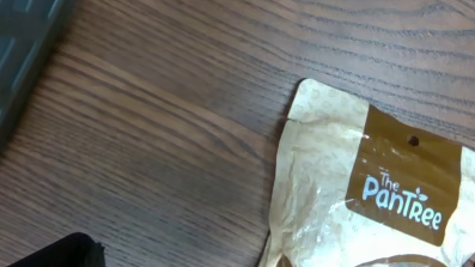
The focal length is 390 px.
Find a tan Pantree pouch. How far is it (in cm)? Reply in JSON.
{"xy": [390, 198], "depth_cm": 21.4}
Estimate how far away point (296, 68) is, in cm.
23.5
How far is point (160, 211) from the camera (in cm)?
23.5
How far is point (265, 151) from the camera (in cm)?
23.7
